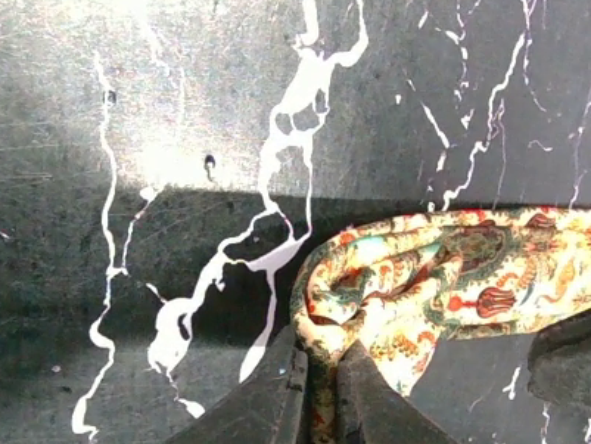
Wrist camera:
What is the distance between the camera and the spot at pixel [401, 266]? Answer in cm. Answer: Around 18.5 cm.
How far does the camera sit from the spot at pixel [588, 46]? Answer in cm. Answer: It's 21.7 cm away.
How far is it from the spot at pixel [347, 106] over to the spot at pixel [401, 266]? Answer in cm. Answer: About 4.9 cm apart.
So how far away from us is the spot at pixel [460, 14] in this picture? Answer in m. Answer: Roughly 0.182 m from the viewpoint.
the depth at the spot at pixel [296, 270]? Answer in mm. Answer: It's 178 mm away.
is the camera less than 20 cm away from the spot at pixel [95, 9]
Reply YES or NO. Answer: YES
